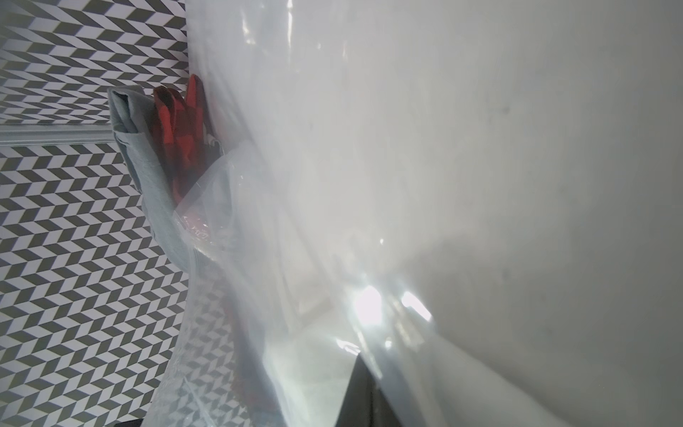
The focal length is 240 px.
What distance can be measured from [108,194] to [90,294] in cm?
22.0

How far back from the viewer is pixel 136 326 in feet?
1.98

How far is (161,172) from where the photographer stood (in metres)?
0.27

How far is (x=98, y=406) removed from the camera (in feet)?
1.84

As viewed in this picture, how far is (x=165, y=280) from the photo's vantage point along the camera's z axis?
0.64m

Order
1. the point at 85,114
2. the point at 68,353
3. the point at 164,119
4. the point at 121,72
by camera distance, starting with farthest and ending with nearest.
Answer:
the point at 68,353 → the point at 85,114 → the point at 121,72 → the point at 164,119

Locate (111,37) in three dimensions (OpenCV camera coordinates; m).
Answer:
(-0.289, -0.206, 0.294)

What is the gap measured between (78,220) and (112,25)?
48.3 cm

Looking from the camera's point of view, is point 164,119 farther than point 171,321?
No

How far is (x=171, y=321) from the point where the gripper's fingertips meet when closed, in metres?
0.77

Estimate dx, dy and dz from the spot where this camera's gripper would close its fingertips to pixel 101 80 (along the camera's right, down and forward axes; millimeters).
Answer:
(-367, -241, 263)

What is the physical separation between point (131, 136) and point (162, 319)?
1.898 ft

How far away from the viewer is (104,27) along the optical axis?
0.28 metres

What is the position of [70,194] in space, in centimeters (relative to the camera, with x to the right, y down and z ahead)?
(-62.4, -4.7, 54.2)

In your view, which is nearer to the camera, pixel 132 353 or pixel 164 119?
pixel 164 119

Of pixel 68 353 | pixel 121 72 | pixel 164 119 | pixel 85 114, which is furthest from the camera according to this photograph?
pixel 68 353

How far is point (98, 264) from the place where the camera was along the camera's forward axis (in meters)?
0.56

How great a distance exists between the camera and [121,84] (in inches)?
14.53

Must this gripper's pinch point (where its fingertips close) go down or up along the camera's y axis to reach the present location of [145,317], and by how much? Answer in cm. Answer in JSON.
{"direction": "down", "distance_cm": 19.1}

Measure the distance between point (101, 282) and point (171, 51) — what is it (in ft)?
1.79

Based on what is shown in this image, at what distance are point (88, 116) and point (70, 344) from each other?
1.525 ft

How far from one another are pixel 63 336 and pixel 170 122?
58.8 cm

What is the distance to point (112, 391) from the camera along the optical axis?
57.8 cm

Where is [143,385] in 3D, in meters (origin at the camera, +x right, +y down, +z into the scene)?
(-0.521, 0.404, 0.615)

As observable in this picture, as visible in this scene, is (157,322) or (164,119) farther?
(157,322)

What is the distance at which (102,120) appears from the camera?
0.47 metres
